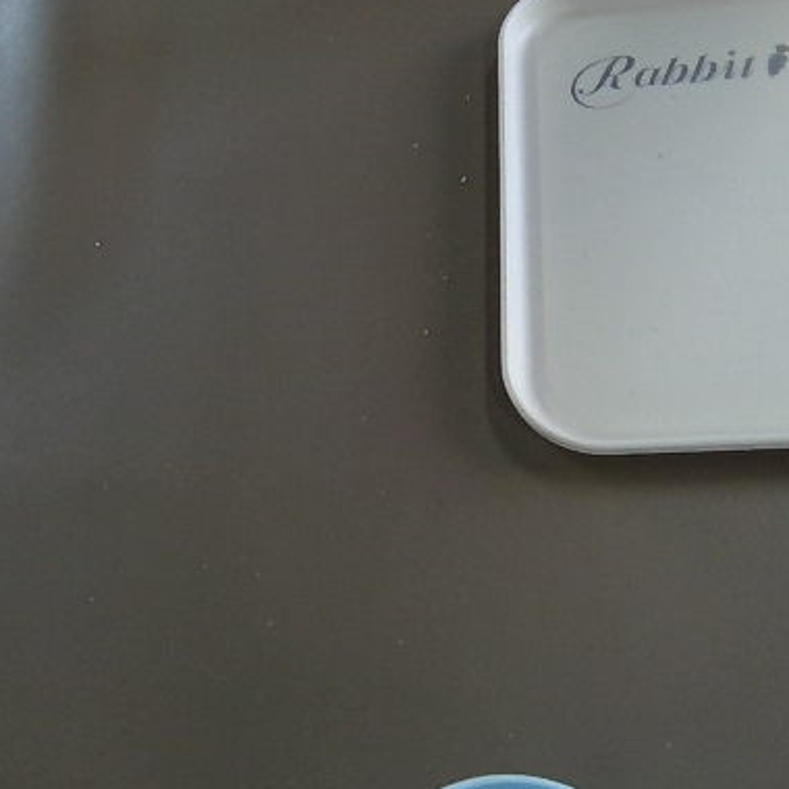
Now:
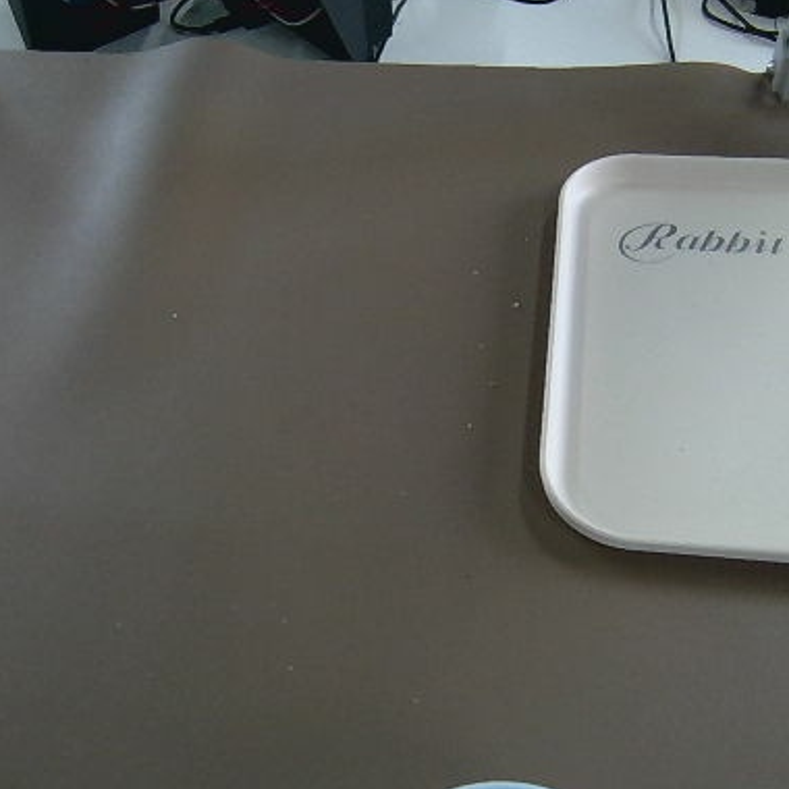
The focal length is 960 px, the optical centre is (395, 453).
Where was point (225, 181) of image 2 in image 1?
[129, 71]
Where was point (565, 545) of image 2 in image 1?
[539, 454]
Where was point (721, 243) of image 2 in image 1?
[685, 73]
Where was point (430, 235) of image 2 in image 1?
[362, 107]
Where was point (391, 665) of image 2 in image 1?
[371, 608]
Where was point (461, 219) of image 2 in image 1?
[394, 81]
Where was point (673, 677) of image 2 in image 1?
[661, 586]
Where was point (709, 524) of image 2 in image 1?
[688, 411]
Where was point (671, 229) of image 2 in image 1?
[628, 62]
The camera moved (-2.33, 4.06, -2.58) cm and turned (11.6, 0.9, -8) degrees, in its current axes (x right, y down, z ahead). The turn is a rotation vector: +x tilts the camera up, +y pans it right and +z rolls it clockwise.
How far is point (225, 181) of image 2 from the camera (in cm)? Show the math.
In image 1: (129, 71)
Lens distortion: small
Corrected for the turn = (129, 71) rotated by (-11.6, -0.9, 8) degrees = (169, 249)
Disparity in y = 249 - 181 = 68 px
Pixels from centre = 249 - 453 = -204 px
Depth = (focal length * move down - pixels from centre * move ahead) / disparity = (960 * 4.06 - (-204) * (-2.58)) / 68 = (3897.6 - 526.32) / 68 = 3371.28 / 68 = 49.6 cm
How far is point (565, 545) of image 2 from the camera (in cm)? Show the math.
In image 1: (539, 454)
Lens distortion: small
Corrected for the turn = (539, 454) rotated by (-11.6, -0.9, 8) degrees = (511, 670)
Disparity in y = 670 - 545 = 125 px
Pixels from centre = 670 - 453 = 217 px
Depth = (focal length * move down - pixels from centre * move ahead) / disparity = (960 * 4.06 - 217 * (-2.58)) / 125 = (3897.6 - (-559.86)) / 125 = 4457.46 / 125 = 35.7 cm
